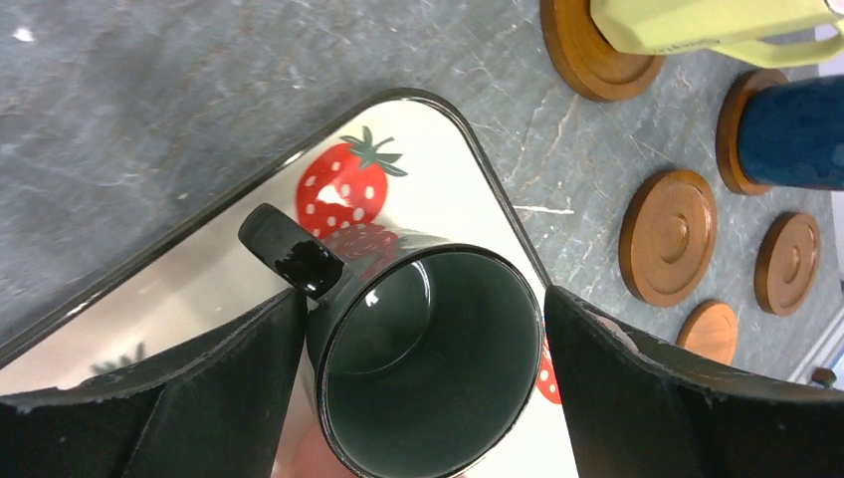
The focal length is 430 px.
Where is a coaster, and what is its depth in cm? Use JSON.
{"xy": [669, 226], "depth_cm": 33.8}
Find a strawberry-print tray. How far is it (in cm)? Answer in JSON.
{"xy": [391, 166], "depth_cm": 22.2}
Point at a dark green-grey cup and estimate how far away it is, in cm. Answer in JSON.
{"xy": [423, 328], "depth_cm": 22.4}
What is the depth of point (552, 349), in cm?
13.7
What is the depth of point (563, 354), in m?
0.13
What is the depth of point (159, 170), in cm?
17.8
